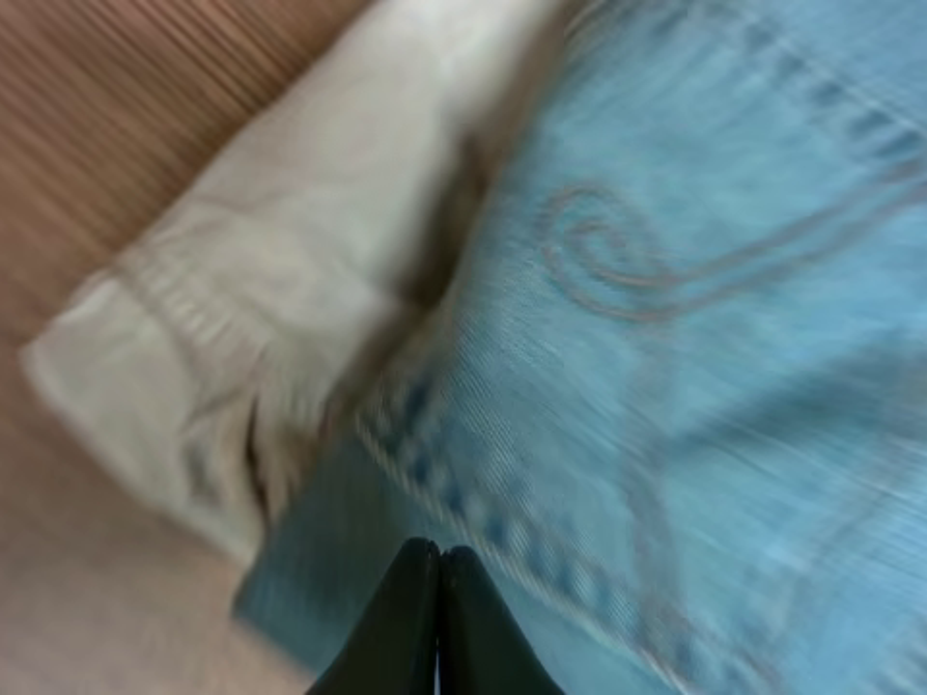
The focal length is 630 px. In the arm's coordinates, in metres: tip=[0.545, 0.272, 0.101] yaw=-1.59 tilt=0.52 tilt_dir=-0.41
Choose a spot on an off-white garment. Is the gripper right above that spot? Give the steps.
Off-white garment: pixel (215, 346)
Spot straight below the gripper: (405, 522)
Gap right in the image ≈ -0.038 m
Gap up in the image ≈ 0.034 m
Image right, in the arm's axes = (cos(yaw), sin(yaw)) = (cos(-1.59), sin(-1.59)) = (-0.019, -1.000)
Image up, in the arm's axes = (-sin(yaw), cos(yaw)) = (1.000, -0.019)
Move = gap right * image right + gap up * image up = -0.038 * (-0.019, -1.000) + 0.034 * (1.000, -0.019) = (0.035, 0.037) m
Goal = tip + move = (0.545, 0.272) + (0.035, 0.037) = (0.580, 0.309) m
Distance to move = sqrt(0.035^2 + 0.037^2) = 0.051 m
Lined up (within 0.02 m)? 0.051 >= 0.02, so no
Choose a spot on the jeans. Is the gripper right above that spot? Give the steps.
Jeans: pixel (713, 406)
Spot straight below the gripper: (405, 522)
Gap right in the image ≈ 0.072 m
Gap up in the image ≈ 0.022 m
Image right, in the arm's axes = (cos(yaw), sin(yaw)) = (cos(-1.59), sin(-1.59)) = (-0.019, -1.000)
Image up, in the arm's axes = (-sin(yaw), cos(yaw)) = (1.000, -0.019)
Move = gap right * image right + gap up * image up = 0.072 * (-0.019, -1.000) + 0.022 * (1.000, -0.019) = (0.021, -0.072) m
Goal = tip + move = (0.545, 0.272) + (0.021, -0.072) = (0.566, 0.200) m
Distance to move = sqrt(0.021^2 + (-0.072)^2) = 0.075 m
Lined up (within 0.02 m)? 0.075 >= 0.02, so no
